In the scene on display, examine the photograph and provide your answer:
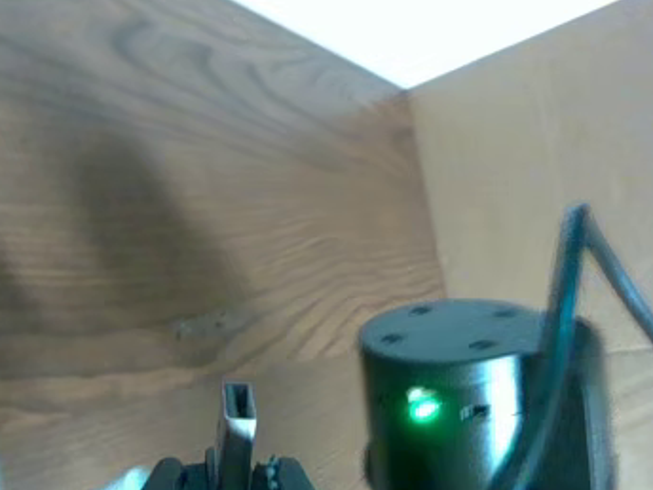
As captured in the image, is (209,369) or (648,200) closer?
(209,369)

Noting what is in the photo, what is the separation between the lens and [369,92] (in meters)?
0.84

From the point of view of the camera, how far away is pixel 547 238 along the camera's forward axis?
841mm

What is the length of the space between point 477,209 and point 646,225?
0.20 metres

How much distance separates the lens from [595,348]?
0.19 m

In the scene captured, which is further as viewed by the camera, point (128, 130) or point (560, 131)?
point (560, 131)

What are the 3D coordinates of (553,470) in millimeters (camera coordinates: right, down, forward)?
(62, 62, 178)

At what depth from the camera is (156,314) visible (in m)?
0.42

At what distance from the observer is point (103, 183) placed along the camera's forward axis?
0.41m

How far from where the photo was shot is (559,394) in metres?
0.17

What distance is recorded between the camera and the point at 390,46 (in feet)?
2.63

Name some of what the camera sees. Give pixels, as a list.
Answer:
- plug [236, 426]

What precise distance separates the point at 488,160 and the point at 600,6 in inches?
8.53

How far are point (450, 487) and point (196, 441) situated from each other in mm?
286

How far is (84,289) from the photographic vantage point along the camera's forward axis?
14.60 inches

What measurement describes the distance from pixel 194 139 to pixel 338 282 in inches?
9.12

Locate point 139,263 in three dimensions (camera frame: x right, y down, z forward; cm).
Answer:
(-13.1, 1.2, 41.7)

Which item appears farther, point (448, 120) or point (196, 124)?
point (448, 120)
